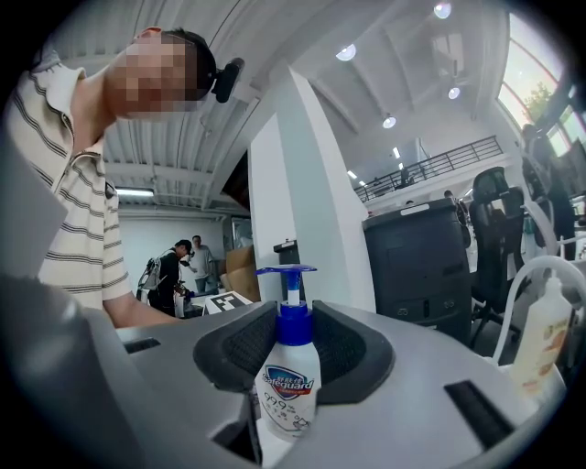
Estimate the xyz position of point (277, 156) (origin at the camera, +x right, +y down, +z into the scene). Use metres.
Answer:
(-0.219, -1.062, 1.759)

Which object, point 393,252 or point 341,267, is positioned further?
point 393,252

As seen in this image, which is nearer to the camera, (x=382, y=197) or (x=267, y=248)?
(x=267, y=248)

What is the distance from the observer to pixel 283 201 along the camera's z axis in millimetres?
1637

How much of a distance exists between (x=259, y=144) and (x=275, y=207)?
90.4cm

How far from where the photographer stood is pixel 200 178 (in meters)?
2.096

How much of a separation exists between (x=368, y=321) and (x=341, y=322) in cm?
1.5

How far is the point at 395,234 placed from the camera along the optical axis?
22.11 inches

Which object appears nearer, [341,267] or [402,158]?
[341,267]

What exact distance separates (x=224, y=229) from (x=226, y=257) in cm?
128.6

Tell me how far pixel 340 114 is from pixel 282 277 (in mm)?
5778

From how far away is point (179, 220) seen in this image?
114.98 inches

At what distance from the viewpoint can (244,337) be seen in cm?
6.5

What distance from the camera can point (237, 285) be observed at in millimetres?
1302

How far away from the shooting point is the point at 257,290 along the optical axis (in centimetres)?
139.0

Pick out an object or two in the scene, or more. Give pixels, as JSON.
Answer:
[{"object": "white soap dispenser", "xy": [287, 392]}]

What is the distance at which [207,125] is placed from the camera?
1.289m

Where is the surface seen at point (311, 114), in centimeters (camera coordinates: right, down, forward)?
(9.1, -60.0, 56.7)
